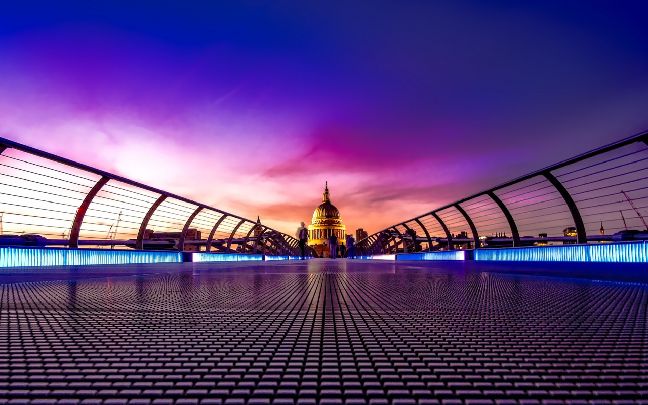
Question: How far does the camera sit from the curved steel support arm at pixel 569,205? Give it in m.
Answer: 4.56 metres

Question: How far is the surface at 600,253 from where the picture was taken? Give it in m.
Answer: 4.43 metres

Question: How far is the curved steel support arm at pixel 569,205 located from the surface at 600,253? Give it in m.
Answer: 0.59 metres

